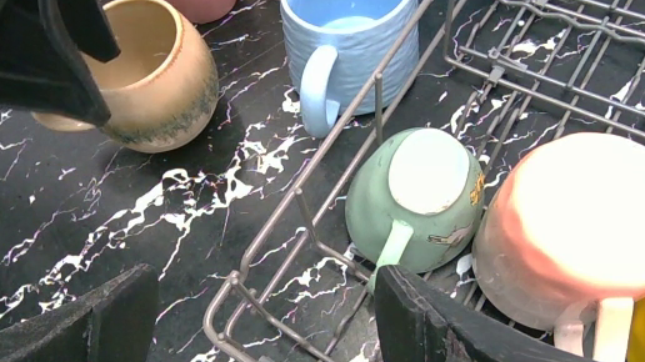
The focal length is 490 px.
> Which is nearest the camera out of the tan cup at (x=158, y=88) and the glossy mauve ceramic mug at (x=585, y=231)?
The glossy mauve ceramic mug.
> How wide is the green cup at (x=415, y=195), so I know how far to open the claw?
~9.0 centimetres.
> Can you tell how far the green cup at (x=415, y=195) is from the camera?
~26.6 centimetres.
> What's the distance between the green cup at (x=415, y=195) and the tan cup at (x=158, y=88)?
~17.8 centimetres.
